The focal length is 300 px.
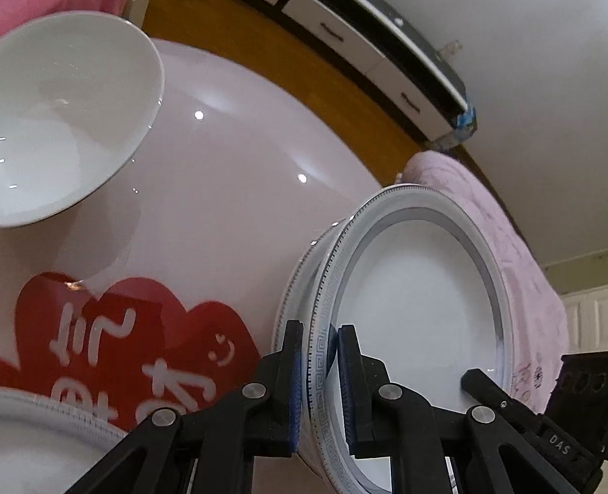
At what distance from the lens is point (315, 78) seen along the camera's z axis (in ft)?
4.183

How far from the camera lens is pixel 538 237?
8.051 ft

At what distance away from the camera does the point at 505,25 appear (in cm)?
115.1

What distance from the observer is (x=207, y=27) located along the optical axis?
39.92 inches

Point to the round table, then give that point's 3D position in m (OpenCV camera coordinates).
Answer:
(231, 150), at (-0.042, -0.055, 0.169)

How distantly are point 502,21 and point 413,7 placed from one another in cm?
53.9

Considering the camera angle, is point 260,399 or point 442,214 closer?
point 260,399

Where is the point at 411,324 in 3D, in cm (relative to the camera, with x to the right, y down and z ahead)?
(5.8, 4.2, 15.7)

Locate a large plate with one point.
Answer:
[2, 451]

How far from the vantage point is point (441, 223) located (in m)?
0.161

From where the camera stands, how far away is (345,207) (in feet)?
0.662

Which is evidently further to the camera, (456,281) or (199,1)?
(199,1)

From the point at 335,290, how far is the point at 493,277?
0.428 ft

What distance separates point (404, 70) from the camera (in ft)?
4.699

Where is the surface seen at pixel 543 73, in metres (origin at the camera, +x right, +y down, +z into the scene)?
(1.460, -1.092, 1.261)

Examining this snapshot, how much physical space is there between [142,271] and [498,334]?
0.708ft

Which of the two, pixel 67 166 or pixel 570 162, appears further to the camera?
pixel 570 162

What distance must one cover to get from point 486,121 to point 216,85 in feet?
7.393

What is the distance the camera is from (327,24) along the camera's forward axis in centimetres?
129.6

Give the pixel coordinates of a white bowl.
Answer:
(46,125)
